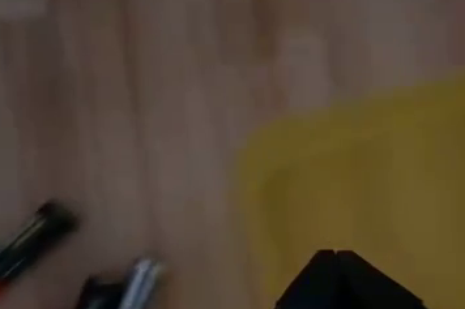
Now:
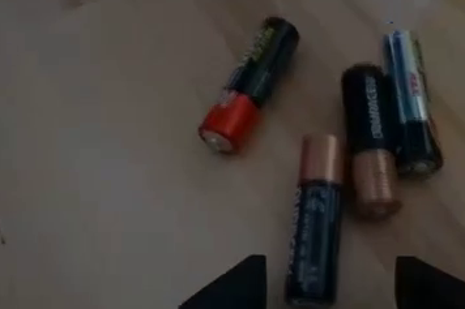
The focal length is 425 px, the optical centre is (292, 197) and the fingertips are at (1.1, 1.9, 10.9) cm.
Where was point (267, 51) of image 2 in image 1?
[26, 243]
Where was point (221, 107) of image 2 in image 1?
out of view
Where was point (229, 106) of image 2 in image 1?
out of view
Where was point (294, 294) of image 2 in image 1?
out of view
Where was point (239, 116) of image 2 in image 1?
out of view
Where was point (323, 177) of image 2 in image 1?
out of view
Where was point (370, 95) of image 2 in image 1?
out of view
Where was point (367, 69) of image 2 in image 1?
[103, 289]
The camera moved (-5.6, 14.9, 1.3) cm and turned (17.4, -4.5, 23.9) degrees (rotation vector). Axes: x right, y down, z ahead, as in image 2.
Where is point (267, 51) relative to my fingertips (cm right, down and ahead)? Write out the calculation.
In image 1: (26, 243)
Lens distortion: small
With the camera's turn undone = (26, 243) rotated by (-17.4, 4.5, -23.9) degrees = (112, 484)
Shift in y = 484 − 51 = 433 px
Pixels from centre = 484 − 197 = 287 px
Depth = (focal length × move down − pixels from centre × move ahead) / shift = (425 × 14.9 − 287 × 1.3) / 433 = (6332.5 − 373.1) / 433 = 5959.4 / 433 = 13.8 cm
Right of the camera = (x − centre x) × depth / focal length = (267 − 292) × 13.8 / 425 = -0.8 cm
Down from the camera = (y − centre y) × depth / focal length = (51 − 197) × 13.8 / 425 = -4.7 cm
Offset = (right, down, depth) − fingertips = (-0.8, -4.7, 13.8) − (1.1, 1.9, 10.9) = (-1.9, -6.6, 2.9) cm
Between the fingers? no
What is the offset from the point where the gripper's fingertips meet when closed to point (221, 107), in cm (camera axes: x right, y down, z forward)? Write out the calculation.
In image 1: out of view, so can't triangulate
Depth ≈ 13.0 cm
Right of the camera = (x − centre x) × depth / focal length = (221 − 292) × 13.0 / 425 = -2.2 cm
Down from the camera = (y − centre y) × depth / focal length = (107 − 197) × 13.0 / 425 = -2.8 cm
Offset = (right, down, depth) − fingertips = (-2.2, -2.8, 13.0) − (1.1, 1.9, 10.9) = (-3.3, -4.7, 2.1) cm
Between the fingers? no
